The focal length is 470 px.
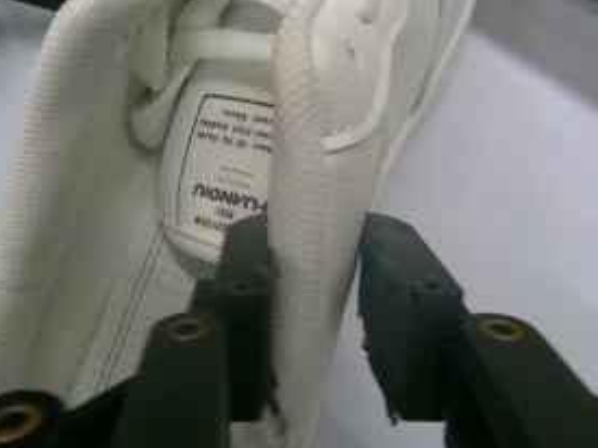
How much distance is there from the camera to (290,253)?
0.090 m

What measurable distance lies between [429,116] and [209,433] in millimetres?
164

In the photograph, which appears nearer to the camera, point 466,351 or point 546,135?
point 466,351

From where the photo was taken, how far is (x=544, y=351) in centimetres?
6.6

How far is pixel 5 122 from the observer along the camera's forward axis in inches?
8.23

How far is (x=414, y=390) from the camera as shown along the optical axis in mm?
76

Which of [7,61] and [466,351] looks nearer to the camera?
[466,351]

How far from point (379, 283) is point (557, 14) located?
0.175m

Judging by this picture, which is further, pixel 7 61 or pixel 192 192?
pixel 7 61

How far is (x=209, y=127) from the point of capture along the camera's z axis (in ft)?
0.441

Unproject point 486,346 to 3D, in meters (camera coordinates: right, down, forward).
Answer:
(0.026, 0.017, 0.067)

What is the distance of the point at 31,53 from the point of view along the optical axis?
222 millimetres

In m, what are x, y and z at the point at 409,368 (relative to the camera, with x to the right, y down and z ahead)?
(0.017, 0.023, 0.075)

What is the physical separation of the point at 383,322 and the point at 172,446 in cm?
4.6

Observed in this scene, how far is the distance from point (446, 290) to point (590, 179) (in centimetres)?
13.0

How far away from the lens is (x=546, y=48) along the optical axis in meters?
0.194

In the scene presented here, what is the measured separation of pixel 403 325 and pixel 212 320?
0.030 metres

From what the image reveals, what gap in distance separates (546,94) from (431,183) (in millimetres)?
59

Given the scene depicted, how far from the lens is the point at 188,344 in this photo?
0.066 meters

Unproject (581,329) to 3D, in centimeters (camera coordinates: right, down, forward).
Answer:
(9.1, 3.4, 15.5)

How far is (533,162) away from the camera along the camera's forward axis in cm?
17.8

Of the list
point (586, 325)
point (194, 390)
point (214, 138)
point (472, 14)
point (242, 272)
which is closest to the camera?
point (194, 390)

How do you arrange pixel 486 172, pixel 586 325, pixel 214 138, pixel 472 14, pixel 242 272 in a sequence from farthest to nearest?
pixel 472 14, pixel 486 172, pixel 586 325, pixel 214 138, pixel 242 272
